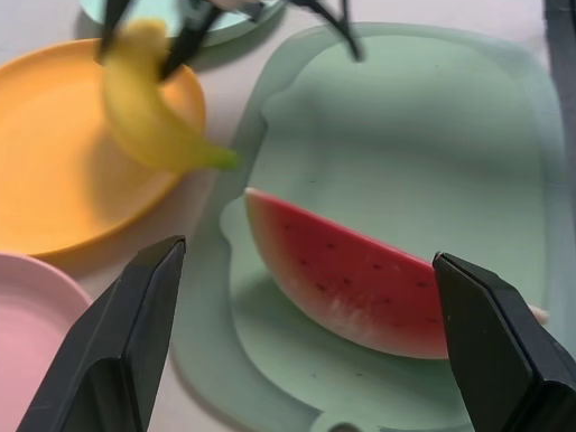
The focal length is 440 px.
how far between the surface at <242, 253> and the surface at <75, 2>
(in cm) Approximately 34.9 centimeters.
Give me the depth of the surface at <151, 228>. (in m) Approximately 0.277 meters.
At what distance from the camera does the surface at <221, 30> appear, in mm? Approximately 365 millimeters.
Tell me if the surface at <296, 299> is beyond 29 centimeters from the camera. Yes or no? No.
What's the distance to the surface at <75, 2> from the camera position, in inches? Approximately 17.3 inches.
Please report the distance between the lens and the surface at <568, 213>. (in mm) Approximately 266 millimeters.
